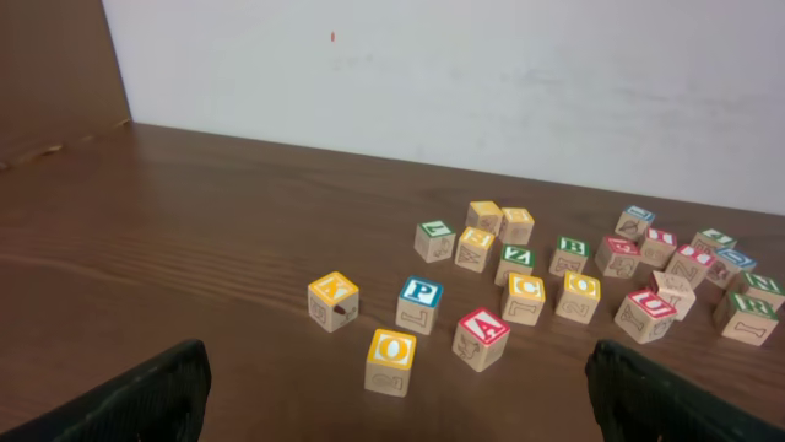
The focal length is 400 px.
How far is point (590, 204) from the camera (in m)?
0.555
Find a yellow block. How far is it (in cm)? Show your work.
Position in the image: (331, 301)
Endpoints: (309, 314), (358, 287)
Size in pixels = √((358 - 309)² + (314 - 287)²) = 56 px
Physical size ≈ 4.6 cm
Distance = focal length · physical size / size in pixels = 400 · 4.6 / 56 = 32.9 cm
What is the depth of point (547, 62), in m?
0.530
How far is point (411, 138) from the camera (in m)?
0.612
